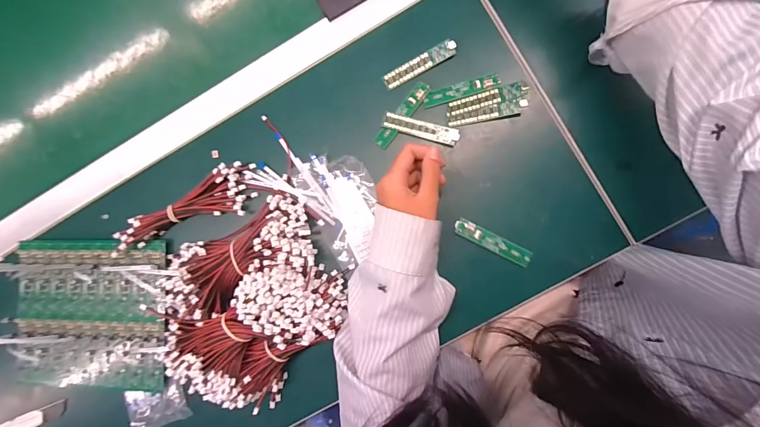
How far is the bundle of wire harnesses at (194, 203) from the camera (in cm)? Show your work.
Edges: (111, 255), (254, 165)
Actual size ≈ 19.2 cm
Apparent size = sqrt((254 - 111)^2 + (255 - 165)^2) = 169 px
Focal length ≈ 360 px
Distance from the camera = focal length * actual size / apparent size = 360 * 19.2 / 169 = 40.9 cm
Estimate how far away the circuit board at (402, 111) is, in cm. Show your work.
Edges: (426, 83), (377, 144)
Actual size ≈ 8.5 cm
Apparent size = sqrt((426 - 377)^2 + (144 - 83)^2) = 78 px
Distance from the camera = focal length * actual size / apparent size = 360 * 8.5 / 78 = 39.2 cm
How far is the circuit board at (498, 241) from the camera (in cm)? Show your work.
Edges: (454, 223), (530, 261)
Actual size ≈ 9.0 cm
Apparent size = sqrt((530 - 454)^2 + (261 - 223)^2) = 85 px
Distance from the camera = focal length * actual size / apparent size = 360 * 9.0 / 85 = 38.1 cm
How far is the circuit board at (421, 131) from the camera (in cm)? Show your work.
Edges: (384, 119), (459, 139)
Actual size ≈ 8.5 cm
Apparent size = sqrt((459 - 384)^2 + (139 - 119)^2) = 78 px
Distance from the camera = focal length * actual size / apparent size = 360 * 8.5 / 78 = 39.2 cm
